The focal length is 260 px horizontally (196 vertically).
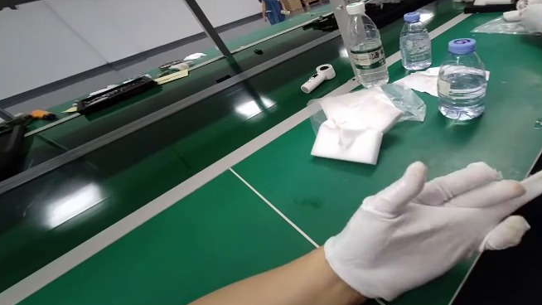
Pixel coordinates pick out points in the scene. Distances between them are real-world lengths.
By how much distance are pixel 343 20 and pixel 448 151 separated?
371mm

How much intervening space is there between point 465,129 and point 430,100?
0.324 feet

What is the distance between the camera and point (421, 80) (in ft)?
1.558

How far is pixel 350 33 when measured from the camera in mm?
432

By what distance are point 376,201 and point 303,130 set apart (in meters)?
0.308

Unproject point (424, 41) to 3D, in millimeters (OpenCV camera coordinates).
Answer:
(327, -306, 457)

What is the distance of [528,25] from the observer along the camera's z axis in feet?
1.360

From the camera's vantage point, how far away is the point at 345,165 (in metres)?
0.396

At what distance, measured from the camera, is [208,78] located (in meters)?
1.114

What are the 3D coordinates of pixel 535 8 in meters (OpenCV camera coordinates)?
(0.561, -0.390, 0.386)

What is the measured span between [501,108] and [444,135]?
0.121 m

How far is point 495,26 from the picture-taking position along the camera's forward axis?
54.5 cm

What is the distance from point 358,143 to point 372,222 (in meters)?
0.188

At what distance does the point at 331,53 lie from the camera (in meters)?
0.978

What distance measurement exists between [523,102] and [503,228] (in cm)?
32.4

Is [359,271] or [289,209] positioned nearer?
[359,271]

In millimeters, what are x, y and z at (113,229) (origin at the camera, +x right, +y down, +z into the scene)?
(-222, 138, 479)

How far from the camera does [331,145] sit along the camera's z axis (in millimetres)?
393

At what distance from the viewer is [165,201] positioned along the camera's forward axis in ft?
1.611
